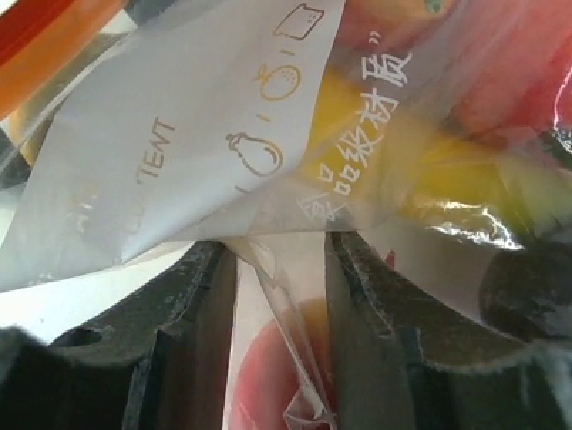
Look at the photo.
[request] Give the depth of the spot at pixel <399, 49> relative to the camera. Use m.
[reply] about 0.132 m
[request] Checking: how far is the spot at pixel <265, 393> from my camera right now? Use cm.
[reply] about 13.9 cm
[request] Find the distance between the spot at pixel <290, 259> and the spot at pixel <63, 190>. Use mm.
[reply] about 57 mm
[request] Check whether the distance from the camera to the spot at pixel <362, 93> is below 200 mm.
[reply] yes
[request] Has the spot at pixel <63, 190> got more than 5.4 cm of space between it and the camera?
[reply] yes
